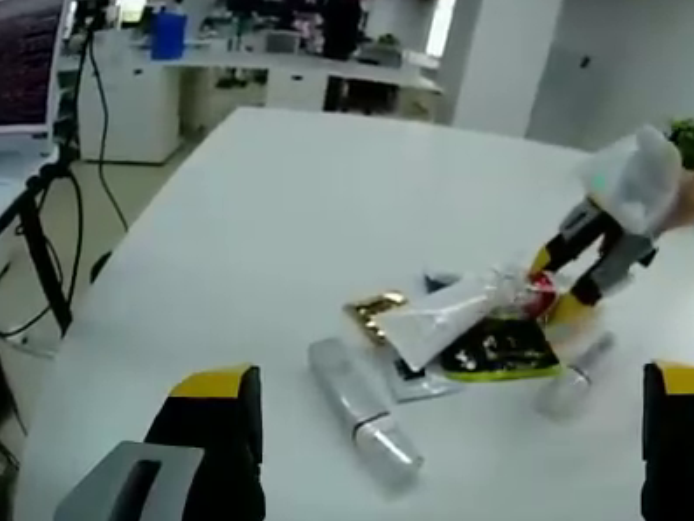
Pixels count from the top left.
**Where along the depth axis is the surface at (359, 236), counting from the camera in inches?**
19.1 inches

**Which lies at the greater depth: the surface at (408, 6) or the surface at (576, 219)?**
the surface at (408, 6)

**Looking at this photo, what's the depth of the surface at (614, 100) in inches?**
87.9 inches

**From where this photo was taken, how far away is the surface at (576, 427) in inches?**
9.6 inches

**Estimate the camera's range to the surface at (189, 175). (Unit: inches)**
23.2 inches

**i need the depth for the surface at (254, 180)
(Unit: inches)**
23.6 inches

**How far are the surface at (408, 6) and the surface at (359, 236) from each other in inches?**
234.7 inches

